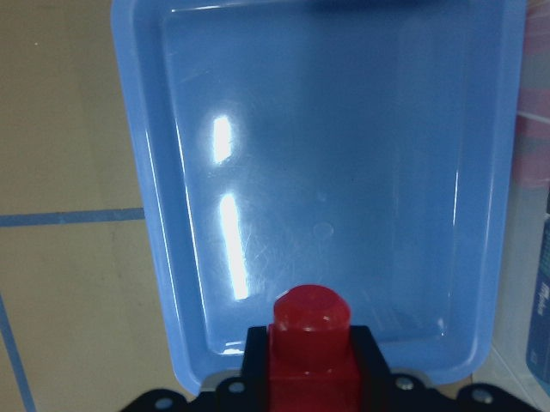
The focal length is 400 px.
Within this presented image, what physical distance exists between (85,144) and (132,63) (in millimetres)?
80

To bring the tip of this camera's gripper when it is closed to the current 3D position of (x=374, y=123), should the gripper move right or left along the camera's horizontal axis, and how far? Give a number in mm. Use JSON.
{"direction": "right", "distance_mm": 60}

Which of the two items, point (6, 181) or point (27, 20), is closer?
point (27, 20)

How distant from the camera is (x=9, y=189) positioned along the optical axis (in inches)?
12.14

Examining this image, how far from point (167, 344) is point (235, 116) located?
21.1 centimetres

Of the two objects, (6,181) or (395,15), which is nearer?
(395,15)

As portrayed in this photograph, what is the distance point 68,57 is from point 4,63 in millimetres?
46

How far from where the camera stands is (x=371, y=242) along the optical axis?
32.9cm

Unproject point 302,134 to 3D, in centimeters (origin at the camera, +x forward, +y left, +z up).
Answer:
(29.9, -1.9, 5.5)

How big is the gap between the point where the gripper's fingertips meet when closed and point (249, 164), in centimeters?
17.4

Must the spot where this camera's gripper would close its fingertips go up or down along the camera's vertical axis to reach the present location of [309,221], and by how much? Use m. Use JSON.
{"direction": "up", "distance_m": 0.047}

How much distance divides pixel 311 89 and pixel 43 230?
0.783 feet

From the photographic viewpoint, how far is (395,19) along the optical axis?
276 mm

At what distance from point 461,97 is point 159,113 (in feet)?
0.720

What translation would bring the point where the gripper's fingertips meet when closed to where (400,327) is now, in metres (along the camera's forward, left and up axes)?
(0.194, -0.098, -0.049)

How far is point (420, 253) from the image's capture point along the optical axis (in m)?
0.333

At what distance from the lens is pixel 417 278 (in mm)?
340

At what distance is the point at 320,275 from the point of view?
33.7 centimetres

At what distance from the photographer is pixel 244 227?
32.1 centimetres

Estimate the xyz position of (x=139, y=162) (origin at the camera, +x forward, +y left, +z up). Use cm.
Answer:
(27.5, 9.5, 3.1)

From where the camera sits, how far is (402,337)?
1.176 feet

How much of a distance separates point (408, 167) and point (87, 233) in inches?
10.25

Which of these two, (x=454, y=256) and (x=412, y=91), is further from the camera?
(x=454, y=256)

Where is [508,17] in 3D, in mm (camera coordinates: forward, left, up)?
(253, -148, 122)

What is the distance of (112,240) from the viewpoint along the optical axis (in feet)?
1.061
